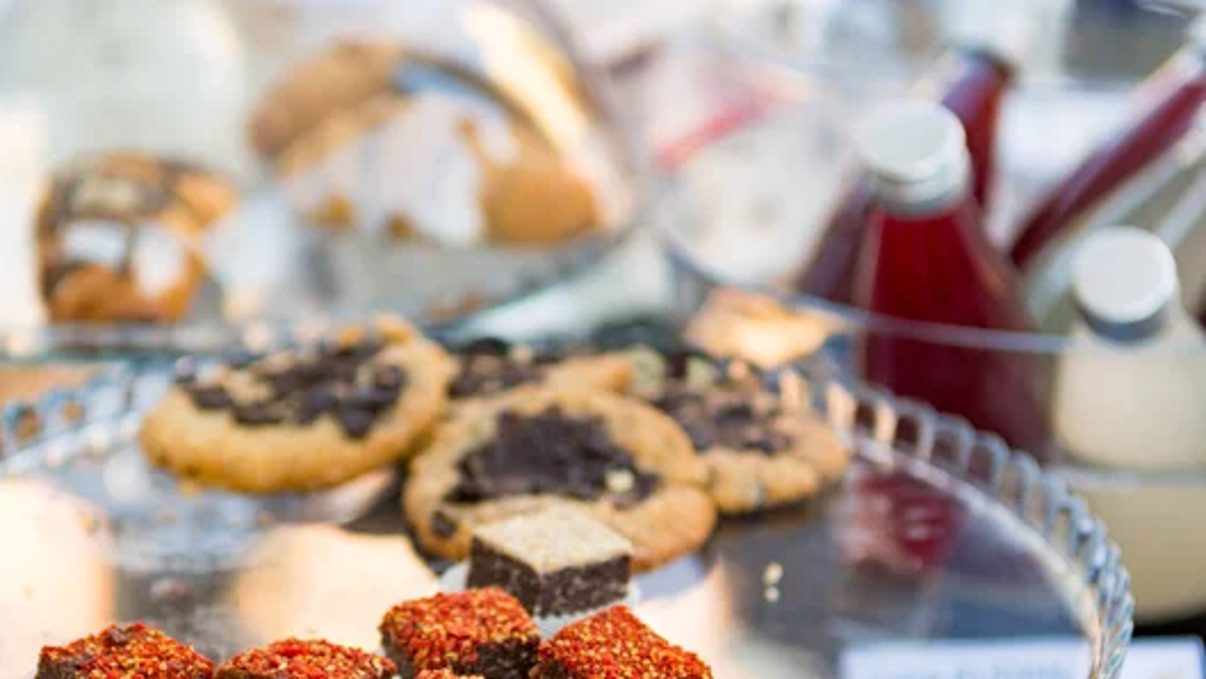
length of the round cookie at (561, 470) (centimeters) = 8.7
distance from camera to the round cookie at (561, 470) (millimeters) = 749
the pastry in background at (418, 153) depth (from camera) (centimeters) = 92.3
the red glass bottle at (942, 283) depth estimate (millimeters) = 822
